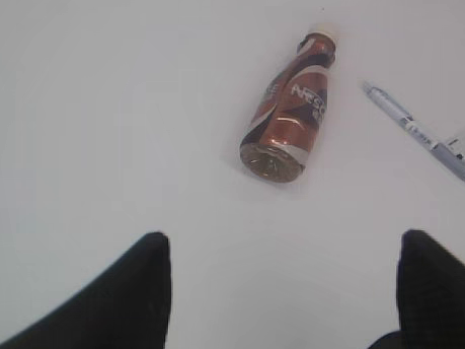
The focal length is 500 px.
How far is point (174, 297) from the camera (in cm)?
38.9
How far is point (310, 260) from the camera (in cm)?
41.9
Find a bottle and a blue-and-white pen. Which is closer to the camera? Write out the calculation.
Bottle: at (277, 146), depth: about 39.8 cm
Blue-and-white pen: at (378, 95), depth: about 49.7 cm
Depths: 39.8 < 49.7
Answer: bottle
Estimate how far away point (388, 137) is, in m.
0.486
